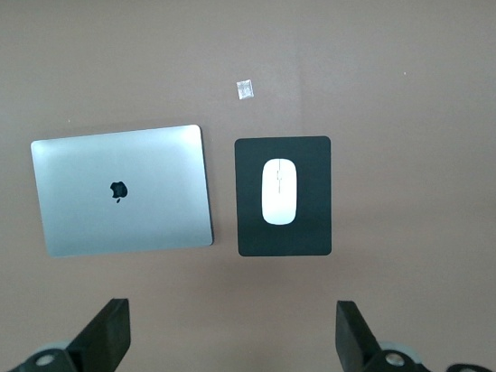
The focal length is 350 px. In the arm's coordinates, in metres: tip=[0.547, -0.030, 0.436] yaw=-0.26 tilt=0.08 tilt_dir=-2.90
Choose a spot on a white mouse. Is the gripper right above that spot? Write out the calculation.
White mouse: at (280, 172)
Where the gripper would land: (267, 180)
Offset right in the picture ≈ 0.022 m
Offset up in the picture ≈ 0.013 m
Picture right, in the arm's axes = (cos(yaw), sin(yaw)) = (cos(-0.26), sin(-0.26)) = (0.966, -0.257)
Picture up, in the arm's axes = (-sin(yaw), cos(yaw)) = (0.257, 0.966)
Move = offset right × picture right + offset up × picture up = 0.022 × (0.966, -0.257) + 0.013 × (0.257, 0.966) = (0.025, 0.007) m
Goal = tip + move = (0.547, -0.030) + (0.025, 0.007) = (0.572, -0.023) m
Distance to move = √(0.025² + 0.007²) = 0.026 m
Lined up (within 0.02 m)? 0.026 ≥ 0.02, so no
